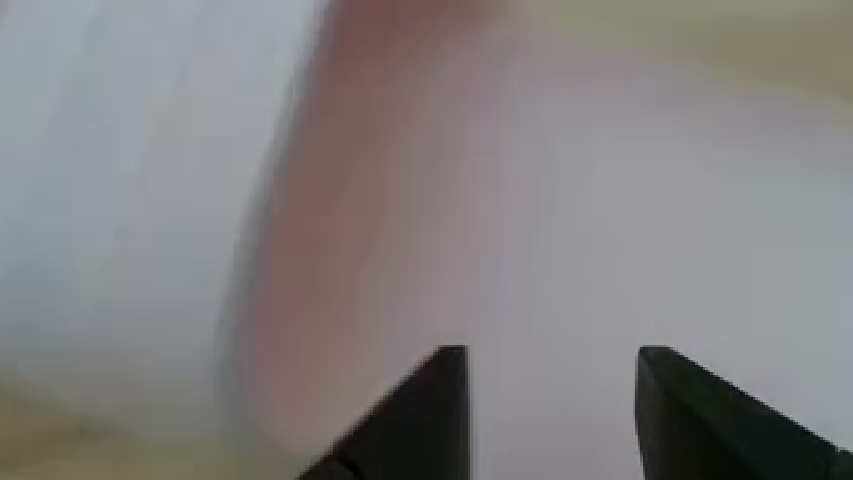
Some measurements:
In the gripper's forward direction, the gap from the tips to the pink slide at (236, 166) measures 0.2in.
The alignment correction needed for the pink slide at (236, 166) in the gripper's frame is 1.6in to the left and 1.1in up.
